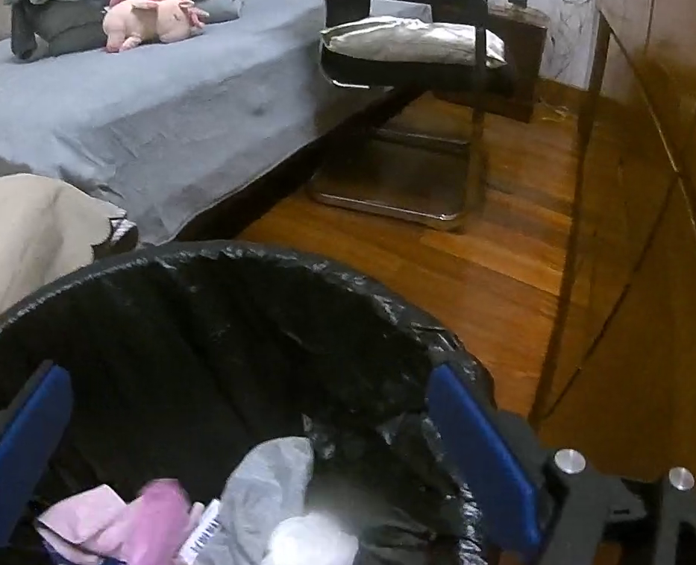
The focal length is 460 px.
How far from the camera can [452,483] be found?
0.201 m

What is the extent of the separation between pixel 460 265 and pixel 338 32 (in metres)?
0.656

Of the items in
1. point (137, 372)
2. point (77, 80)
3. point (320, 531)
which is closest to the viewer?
point (320, 531)

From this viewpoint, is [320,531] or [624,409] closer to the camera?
[320,531]

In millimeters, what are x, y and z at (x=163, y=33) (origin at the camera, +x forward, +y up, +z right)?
(1069, 702, -491)

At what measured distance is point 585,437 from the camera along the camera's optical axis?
1.468 ft

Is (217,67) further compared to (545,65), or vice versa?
(545,65)

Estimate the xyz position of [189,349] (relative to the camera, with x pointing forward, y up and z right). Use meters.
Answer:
(0.331, -0.053, -0.118)

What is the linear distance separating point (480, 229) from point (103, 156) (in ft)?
3.217

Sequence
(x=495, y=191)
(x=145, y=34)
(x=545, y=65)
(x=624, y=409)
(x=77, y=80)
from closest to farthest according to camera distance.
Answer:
1. (x=624, y=409)
2. (x=77, y=80)
3. (x=145, y=34)
4. (x=495, y=191)
5. (x=545, y=65)

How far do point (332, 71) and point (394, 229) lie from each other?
44.5 centimetres

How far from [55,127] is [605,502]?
0.850 m

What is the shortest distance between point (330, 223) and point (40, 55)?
1174 millimetres

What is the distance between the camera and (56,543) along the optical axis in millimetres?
243

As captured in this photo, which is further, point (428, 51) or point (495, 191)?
point (495, 191)

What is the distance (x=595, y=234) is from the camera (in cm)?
82.2

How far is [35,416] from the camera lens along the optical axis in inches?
3.28

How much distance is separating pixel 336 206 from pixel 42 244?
38.64 inches

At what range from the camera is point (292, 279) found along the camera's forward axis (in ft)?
1.026

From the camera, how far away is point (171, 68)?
0.879m

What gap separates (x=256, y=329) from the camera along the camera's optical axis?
1.093 ft

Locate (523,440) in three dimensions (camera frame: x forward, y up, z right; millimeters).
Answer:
(87, -33, 38)

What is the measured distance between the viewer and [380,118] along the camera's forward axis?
1.687m
